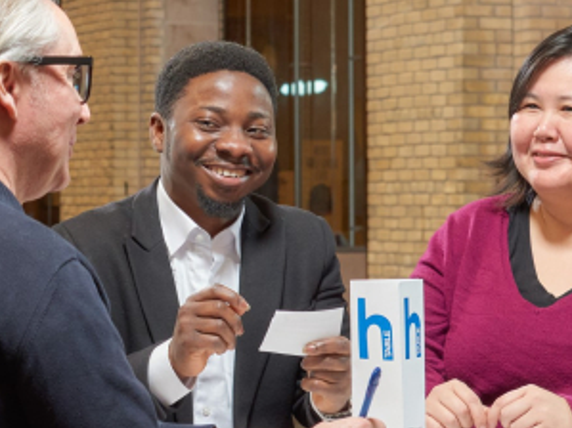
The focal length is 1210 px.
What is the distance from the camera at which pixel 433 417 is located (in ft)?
7.72

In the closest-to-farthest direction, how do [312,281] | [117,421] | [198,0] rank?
[117,421]
[312,281]
[198,0]

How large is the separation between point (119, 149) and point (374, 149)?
14.7 ft

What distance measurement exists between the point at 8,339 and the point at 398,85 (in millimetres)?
8526

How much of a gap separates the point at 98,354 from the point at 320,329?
0.65 meters

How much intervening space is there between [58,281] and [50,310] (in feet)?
0.13

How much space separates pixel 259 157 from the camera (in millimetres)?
2920

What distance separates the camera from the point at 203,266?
9.41ft

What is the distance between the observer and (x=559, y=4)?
9179mm

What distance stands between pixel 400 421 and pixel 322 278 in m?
0.96

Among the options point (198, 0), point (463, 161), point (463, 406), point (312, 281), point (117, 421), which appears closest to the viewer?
point (117, 421)

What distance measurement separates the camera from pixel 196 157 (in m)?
2.87

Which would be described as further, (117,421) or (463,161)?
(463,161)

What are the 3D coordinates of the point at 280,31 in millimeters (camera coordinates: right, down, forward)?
(-66, -2226, 14845)

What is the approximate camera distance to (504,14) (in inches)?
366

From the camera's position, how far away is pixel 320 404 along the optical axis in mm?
2331

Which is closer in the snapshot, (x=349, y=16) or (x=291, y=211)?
(x=291, y=211)

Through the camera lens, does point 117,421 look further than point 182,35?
No

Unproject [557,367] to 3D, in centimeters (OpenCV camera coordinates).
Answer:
(56, 32, 245)

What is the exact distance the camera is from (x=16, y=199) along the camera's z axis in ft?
5.75

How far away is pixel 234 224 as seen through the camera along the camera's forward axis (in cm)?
289

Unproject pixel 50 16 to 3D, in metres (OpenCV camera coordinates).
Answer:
(-0.33, -0.28, 1.76)

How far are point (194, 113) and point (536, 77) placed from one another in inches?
32.1
